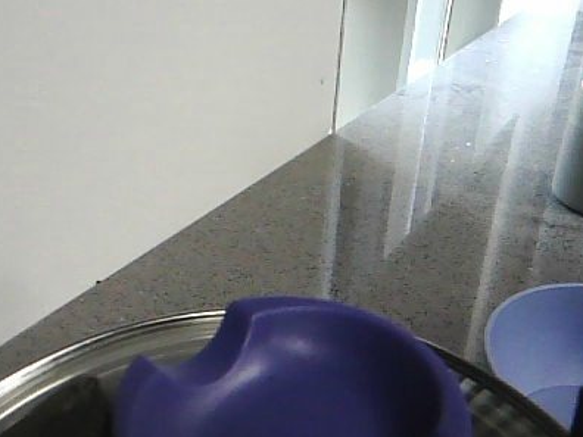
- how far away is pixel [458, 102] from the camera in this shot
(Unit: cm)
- 87.9 centimetres
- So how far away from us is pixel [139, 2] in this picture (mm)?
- 446 millimetres
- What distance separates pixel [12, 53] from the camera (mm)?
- 377 millimetres
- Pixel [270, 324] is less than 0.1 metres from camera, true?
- No
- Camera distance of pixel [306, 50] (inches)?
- 25.9 inches
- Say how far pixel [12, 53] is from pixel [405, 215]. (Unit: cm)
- 33.9 centimetres
